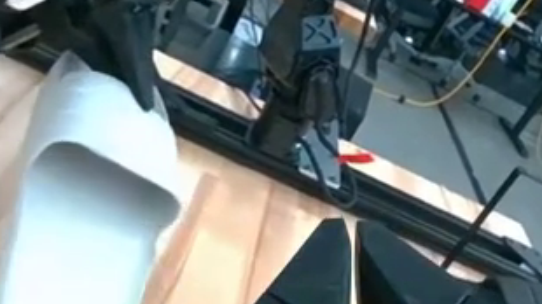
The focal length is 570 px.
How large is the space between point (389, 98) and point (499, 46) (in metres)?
1.104

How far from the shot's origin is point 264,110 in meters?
0.607

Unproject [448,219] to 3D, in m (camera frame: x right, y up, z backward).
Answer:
(0.218, -0.082, -0.686)

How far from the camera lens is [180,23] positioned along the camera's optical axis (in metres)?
2.831

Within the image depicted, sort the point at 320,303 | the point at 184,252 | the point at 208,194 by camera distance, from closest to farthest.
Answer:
the point at 320,303 < the point at 184,252 < the point at 208,194

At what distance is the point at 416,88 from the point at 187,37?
233.8cm

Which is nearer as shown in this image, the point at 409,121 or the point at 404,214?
the point at 404,214

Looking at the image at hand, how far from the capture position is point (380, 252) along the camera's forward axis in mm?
89

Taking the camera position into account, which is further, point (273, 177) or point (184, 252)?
point (273, 177)

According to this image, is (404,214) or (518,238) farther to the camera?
(518,238)

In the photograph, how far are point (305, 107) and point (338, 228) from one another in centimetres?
47.8

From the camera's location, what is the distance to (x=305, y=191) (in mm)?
627

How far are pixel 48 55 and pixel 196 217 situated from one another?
0.784 feet

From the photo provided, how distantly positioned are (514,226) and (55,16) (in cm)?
67.7

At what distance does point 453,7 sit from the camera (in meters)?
4.241

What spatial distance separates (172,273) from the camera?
0.438m

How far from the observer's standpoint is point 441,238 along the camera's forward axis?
64.4 centimetres

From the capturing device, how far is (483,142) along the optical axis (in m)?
4.116

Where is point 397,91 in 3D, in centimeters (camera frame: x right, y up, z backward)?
(95.4, 45.4, -422.1)

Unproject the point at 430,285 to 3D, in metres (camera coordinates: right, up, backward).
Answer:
(0.022, -0.018, -0.076)

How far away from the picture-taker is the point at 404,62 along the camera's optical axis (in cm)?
472.2

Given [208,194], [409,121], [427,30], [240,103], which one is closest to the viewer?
[208,194]

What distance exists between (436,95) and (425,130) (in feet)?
2.862
